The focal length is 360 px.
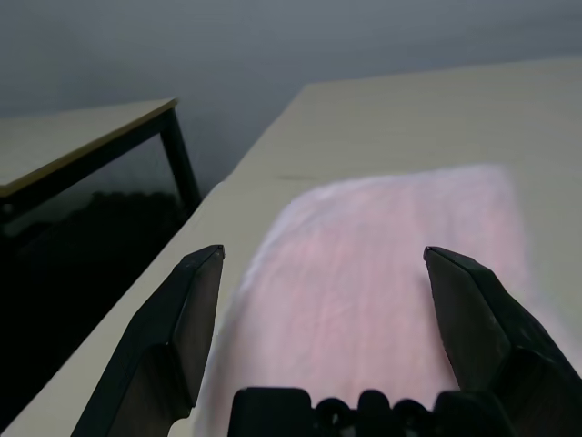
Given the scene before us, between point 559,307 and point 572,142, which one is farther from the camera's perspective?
point 572,142

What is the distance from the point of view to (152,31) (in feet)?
3.60

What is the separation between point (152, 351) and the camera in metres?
0.07

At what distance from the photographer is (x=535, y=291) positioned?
0.767 ft

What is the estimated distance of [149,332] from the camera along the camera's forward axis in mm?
75

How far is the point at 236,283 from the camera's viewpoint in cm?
28.3

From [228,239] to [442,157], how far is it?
273 mm

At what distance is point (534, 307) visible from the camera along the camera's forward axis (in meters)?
0.22

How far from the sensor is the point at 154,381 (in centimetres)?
7.4

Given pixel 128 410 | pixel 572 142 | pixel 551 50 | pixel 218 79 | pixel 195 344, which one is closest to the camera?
pixel 128 410

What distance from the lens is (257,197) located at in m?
0.41

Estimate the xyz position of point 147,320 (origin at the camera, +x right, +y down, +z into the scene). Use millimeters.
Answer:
(-32, 22, 79)

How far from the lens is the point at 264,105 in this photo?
1.12 metres

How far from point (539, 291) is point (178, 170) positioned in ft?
3.54

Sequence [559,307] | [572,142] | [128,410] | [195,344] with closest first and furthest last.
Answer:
1. [128,410]
2. [195,344]
3. [559,307]
4. [572,142]

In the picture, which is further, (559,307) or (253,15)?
(253,15)

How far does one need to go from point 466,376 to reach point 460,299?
0.02 m

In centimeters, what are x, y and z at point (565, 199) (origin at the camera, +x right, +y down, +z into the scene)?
(24.5, -2.1, 31.6)

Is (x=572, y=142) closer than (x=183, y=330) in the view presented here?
No

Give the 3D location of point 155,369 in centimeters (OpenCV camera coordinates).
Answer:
(-2.9, 3.1, 7.4)

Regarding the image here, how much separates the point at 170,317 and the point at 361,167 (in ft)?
1.26

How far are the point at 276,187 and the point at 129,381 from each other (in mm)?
369
